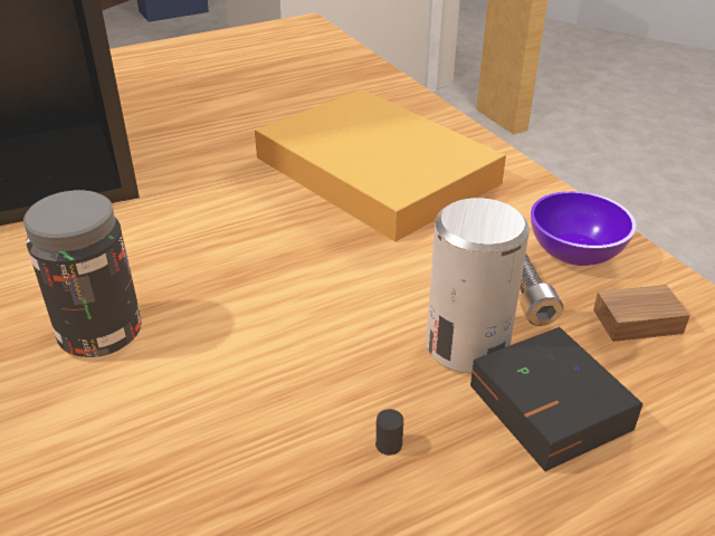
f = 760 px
(1) How far back from the lens is the block at [640, 313], in m? Just the number.
Solution: 0.611
(2) What's the straight distance from the cap at [389, 431] over to the box at [554, 396], in m? Just the number.
Solution: 0.118
(3) the depth at the box at [554, 396], in m? Just the number.
Solution: 0.527
(4) What is the distance between the camera and the cap at [389, 431], in m? Just the number.
Solution: 0.508
(5) Say which is nearer to the lens: the spot at pixel [229, 84] or the spot at pixel [665, 298].
Solution: spot at pixel [665, 298]
